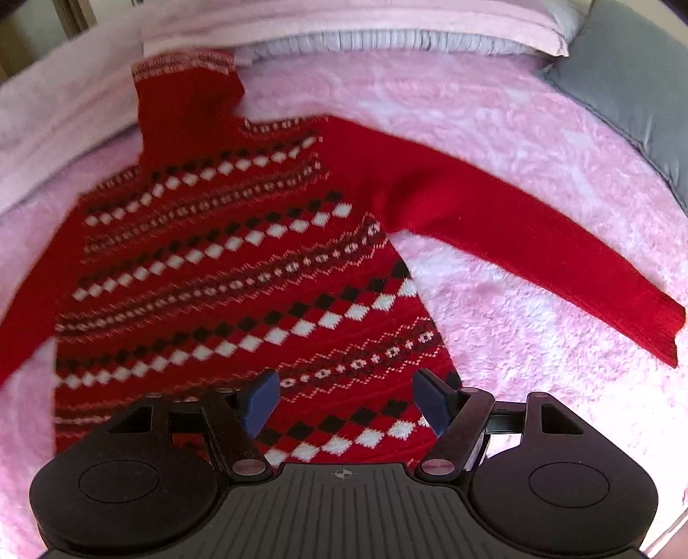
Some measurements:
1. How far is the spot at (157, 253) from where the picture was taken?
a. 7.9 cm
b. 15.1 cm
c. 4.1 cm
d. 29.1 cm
d
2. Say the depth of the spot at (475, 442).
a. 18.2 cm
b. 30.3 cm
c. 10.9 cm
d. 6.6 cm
d
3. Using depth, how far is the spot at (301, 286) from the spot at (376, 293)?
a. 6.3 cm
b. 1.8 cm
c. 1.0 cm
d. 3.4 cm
a
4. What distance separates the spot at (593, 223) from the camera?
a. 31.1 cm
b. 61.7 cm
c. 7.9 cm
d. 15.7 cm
a
